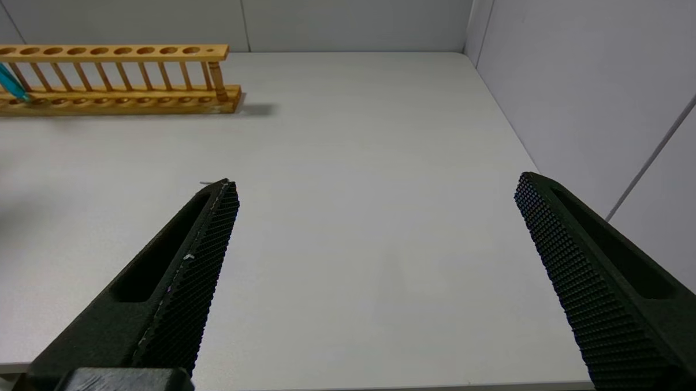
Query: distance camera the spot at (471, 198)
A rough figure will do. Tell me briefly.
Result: 17 inches.
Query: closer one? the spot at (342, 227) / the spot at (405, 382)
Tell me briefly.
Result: The spot at (405, 382) sits closer.
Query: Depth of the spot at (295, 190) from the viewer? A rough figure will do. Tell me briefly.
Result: About 17 inches from the camera.
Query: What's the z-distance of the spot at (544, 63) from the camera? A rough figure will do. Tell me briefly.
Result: Somewhere near 19 inches.
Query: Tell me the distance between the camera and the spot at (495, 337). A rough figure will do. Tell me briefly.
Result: I'd estimate 12 inches.
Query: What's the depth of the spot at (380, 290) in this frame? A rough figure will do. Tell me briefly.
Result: The depth is 12 inches.
